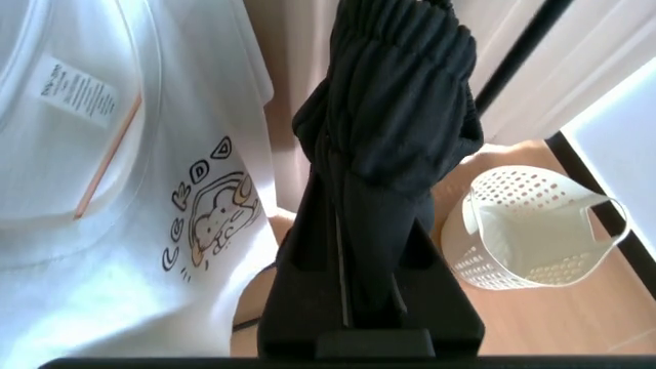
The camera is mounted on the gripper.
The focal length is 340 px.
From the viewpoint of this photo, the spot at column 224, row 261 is 0.60 metres away.
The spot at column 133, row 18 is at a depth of 0.24 metres.
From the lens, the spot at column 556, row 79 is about 1.02 metres away.
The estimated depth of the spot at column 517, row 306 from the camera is 1.19 metres.
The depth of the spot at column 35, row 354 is 0.21 metres.
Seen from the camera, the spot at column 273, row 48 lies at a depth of 0.50 metres.
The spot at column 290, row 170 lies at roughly 0.90 metres from the camera.
